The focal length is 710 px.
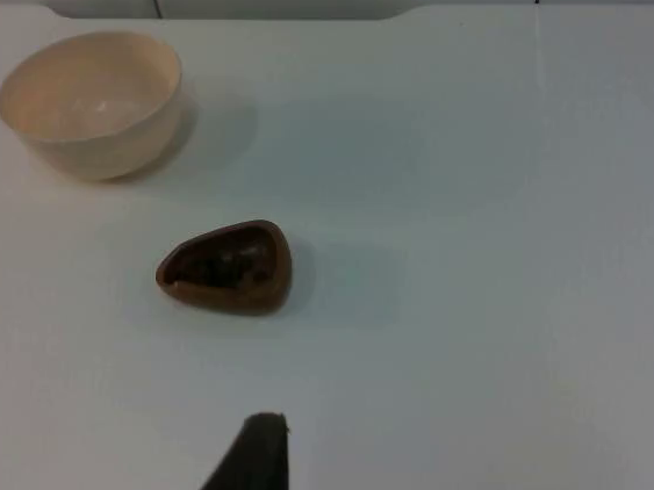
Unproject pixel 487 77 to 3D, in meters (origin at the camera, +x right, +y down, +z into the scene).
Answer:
(0.144, -0.151, 0.647)

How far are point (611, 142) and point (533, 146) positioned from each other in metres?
0.06

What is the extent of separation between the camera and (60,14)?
31.23 inches

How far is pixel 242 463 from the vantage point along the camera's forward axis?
0.315 feet

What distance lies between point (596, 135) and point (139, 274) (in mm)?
377

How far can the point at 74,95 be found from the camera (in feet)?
2.04

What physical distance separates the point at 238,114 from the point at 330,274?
208mm

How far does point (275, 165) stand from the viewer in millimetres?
587

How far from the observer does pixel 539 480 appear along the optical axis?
1.289ft

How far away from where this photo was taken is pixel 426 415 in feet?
1.39

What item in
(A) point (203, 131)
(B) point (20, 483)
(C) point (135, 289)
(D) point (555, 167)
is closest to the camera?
(B) point (20, 483)

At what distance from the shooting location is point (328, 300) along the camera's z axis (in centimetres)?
48.8

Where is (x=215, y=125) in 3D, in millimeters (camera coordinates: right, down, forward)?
(-98, -105, 628)

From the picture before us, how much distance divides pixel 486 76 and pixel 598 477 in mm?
380

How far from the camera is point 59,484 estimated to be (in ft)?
1.35

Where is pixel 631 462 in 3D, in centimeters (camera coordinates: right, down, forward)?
(16.9, 12.1, 39.6)

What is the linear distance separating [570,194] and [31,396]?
40.7cm

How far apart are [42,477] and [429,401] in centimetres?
23.5

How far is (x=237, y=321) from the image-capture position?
48.2 centimetres

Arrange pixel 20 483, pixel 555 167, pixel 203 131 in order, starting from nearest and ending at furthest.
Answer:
pixel 20 483, pixel 555 167, pixel 203 131

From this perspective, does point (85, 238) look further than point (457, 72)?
No

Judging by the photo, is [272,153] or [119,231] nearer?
[119,231]

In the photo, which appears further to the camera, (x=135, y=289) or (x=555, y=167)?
(x=555, y=167)
